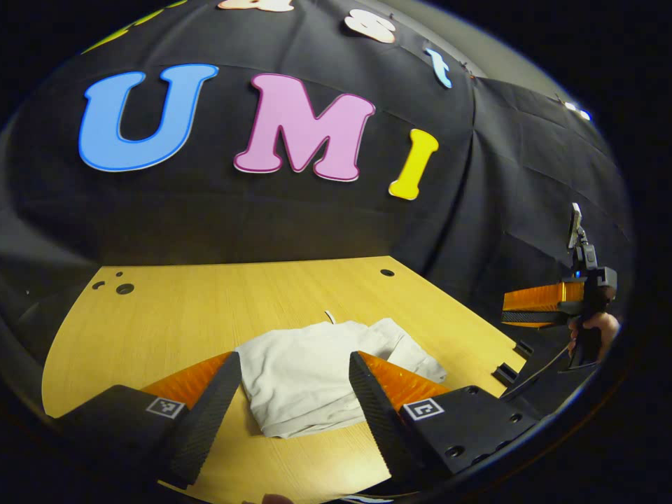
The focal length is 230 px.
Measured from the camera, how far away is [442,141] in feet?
2.393

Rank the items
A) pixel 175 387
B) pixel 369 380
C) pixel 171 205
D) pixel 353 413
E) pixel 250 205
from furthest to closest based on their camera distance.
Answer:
pixel 250 205
pixel 171 205
pixel 353 413
pixel 369 380
pixel 175 387

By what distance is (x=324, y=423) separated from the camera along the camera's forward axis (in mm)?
194

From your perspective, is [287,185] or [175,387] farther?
[287,185]

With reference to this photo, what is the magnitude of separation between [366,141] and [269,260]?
0.455 m

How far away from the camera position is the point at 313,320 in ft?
1.487

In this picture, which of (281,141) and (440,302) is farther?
(440,302)

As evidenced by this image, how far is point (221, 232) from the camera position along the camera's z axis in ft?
1.525

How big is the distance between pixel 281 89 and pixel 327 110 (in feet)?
0.416

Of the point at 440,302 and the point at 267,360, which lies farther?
the point at 440,302

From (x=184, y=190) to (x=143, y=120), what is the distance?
0.666ft

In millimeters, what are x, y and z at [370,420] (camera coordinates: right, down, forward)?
(22, 91, 78)

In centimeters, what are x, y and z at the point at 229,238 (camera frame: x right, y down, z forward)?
(-25.0, -3.8, 48.5)

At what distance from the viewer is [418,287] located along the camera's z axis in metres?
0.735

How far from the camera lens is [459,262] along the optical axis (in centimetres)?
96.6

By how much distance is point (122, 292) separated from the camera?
0.354 meters

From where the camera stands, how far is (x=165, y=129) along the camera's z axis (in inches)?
10.53

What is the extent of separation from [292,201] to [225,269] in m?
0.296

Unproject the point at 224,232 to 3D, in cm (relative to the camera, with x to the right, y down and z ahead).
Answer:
(-25.5, -5.4, 46.8)

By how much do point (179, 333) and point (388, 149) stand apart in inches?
29.52

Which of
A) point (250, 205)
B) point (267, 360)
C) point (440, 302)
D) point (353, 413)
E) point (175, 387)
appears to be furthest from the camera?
point (440, 302)

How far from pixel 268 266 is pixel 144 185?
1.467 ft

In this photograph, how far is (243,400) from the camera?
0.715 ft
